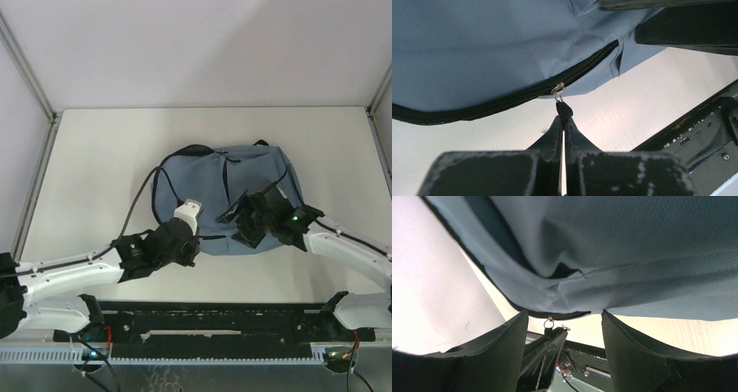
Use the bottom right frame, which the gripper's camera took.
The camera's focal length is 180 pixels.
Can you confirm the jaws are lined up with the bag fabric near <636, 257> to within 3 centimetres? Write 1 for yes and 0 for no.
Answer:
0
